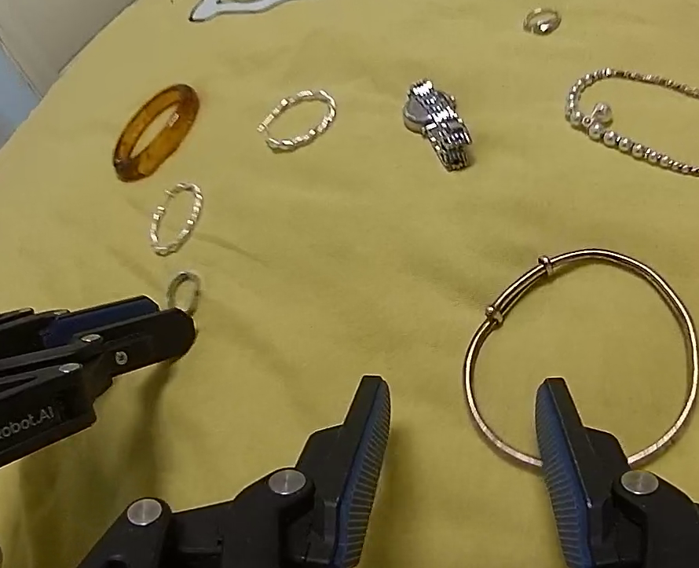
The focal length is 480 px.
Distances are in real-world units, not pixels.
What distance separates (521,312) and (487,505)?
0.058 m

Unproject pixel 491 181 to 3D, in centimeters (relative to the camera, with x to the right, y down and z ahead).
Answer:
(5.0, -3.7, 16.6)

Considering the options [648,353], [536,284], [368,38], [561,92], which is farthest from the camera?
[368,38]

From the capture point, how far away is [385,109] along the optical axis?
211mm

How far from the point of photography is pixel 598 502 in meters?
0.068

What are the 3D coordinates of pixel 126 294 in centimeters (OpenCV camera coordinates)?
(-11.4, 0.6, 22.8)

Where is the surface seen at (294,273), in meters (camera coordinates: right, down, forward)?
(-0.021, -0.004, 0.184)

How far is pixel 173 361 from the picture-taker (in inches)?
7.47

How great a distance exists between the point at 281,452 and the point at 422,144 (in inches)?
5.04

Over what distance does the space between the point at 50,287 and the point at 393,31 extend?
0.859 ft

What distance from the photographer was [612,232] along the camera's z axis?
136 millimetres

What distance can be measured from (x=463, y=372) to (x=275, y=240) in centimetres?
9.8

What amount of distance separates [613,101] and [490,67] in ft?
0.200

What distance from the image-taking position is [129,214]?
0.869ft

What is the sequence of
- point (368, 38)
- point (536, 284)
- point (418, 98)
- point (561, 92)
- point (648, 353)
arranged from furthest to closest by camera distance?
point (368, 38), point (418, 98), point (561, 92), point (536, 284), point (648, 353)

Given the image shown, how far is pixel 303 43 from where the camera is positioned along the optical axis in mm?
277

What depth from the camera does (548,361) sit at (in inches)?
4.99

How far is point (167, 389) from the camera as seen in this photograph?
0.184 m

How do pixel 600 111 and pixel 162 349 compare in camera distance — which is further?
pixel 162 349

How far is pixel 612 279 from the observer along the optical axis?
129mm

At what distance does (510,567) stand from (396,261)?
105mm

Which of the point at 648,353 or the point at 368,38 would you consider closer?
the point at 648,353

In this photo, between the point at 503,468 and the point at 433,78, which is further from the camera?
the point at 433,78
